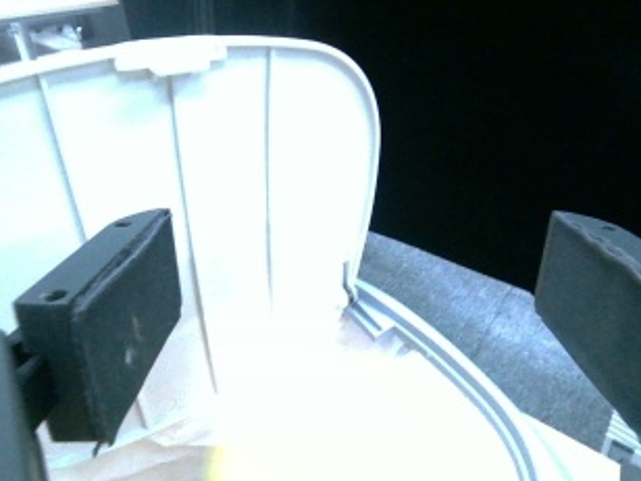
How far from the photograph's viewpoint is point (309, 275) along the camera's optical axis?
0.715ft

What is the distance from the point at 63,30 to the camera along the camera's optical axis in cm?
330.7

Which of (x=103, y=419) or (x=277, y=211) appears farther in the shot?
(x=277, y=211)

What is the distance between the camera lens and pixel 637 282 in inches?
2.92

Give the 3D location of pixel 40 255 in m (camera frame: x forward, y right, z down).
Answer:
(0.137, -0.084, 0.004)

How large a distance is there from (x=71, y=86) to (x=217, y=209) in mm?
65

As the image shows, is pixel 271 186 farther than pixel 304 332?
No

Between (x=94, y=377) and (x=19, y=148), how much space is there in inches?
3.27

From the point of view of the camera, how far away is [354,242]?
0.736ft

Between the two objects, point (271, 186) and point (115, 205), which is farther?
point (271, 186)

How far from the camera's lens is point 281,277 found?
0.209 m

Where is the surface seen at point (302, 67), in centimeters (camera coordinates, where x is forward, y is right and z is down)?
(16.9, -0.6, -6.5)

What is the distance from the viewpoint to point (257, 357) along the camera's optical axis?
222mm

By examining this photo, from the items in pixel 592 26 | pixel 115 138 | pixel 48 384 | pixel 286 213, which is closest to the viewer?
pixel 48 384

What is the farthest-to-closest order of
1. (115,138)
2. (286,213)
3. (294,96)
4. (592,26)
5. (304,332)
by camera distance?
(592,26) > (304,332) > (286,213) > (294,96) > (115,138)

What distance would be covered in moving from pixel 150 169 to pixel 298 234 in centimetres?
7.3

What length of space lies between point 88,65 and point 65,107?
13 millimetres

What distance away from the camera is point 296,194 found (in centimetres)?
19.4

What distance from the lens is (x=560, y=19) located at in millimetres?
426

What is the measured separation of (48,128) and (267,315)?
0.121m

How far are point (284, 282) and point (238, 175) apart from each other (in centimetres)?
5.9

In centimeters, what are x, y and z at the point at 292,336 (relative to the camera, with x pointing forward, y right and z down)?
(23.0, -1.4, 4.9)

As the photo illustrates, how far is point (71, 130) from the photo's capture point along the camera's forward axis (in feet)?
0.424
